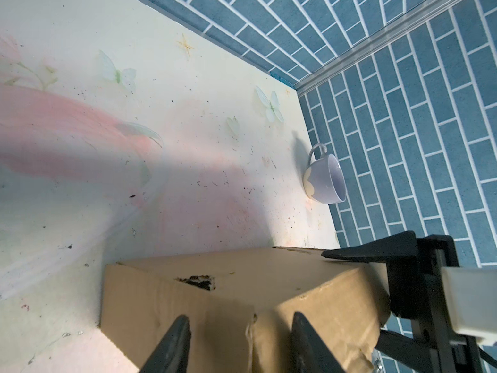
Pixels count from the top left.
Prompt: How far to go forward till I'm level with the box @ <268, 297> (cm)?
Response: 1.1

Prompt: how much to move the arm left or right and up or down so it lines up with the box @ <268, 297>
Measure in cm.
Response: right 1.6, up 0.1

